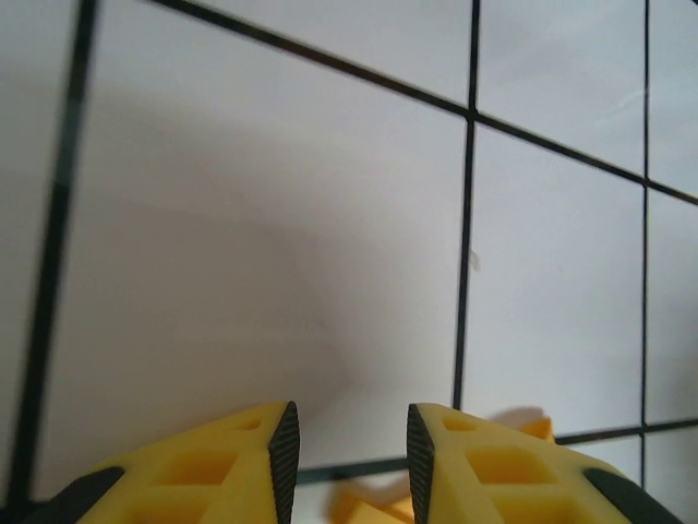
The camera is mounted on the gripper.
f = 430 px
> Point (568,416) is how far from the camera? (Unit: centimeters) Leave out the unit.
14.7
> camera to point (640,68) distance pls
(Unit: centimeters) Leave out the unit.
18.0
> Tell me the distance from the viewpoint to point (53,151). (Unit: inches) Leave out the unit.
3.1
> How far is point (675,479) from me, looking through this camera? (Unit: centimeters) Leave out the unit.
17.9
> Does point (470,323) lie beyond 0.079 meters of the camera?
yep
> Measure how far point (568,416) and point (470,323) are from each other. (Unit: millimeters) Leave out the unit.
57
